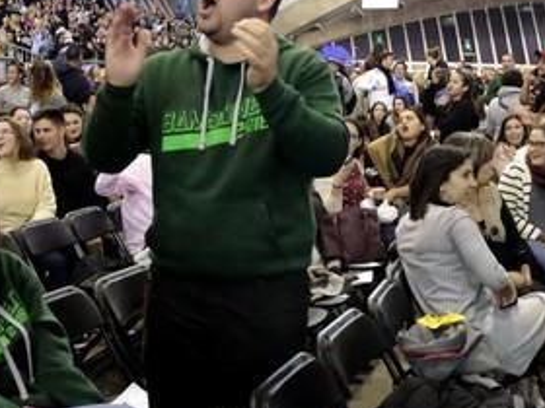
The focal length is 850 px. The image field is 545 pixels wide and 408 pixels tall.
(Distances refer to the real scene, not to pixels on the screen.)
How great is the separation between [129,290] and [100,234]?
5.32 feet

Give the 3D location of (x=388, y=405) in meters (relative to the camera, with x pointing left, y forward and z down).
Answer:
(-0.37, 2.71, 0.64)

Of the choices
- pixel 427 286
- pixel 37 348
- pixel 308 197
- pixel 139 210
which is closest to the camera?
pixel 308 197

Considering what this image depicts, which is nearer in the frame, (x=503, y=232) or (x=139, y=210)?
(x=503, y=232)

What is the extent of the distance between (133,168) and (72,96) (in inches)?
137

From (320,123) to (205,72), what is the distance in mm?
356

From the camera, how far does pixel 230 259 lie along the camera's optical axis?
2.06m

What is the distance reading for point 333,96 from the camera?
7.10ft

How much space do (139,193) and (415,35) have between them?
1160 inches

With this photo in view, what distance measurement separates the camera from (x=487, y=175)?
375 cm

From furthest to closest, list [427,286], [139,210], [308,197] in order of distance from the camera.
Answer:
1. [139,210]
2. [427,286]
3. [308,197]

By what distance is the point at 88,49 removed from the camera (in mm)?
16544

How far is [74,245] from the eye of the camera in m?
4.90

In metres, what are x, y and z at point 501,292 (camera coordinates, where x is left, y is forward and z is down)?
(-0.87, 3.17, 0.34)

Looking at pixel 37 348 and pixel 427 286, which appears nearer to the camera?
pixel 37 348

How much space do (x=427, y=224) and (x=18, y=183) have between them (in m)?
2.67

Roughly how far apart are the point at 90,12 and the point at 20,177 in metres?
16.6

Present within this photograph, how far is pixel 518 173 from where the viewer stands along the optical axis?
4.85m

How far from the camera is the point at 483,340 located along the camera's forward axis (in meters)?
3.07

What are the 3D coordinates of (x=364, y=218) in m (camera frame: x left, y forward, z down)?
(-0.59, 5.40, 0.09)

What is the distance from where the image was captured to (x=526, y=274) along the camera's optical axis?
375 centimetres

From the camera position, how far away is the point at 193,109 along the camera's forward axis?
6.97 feet
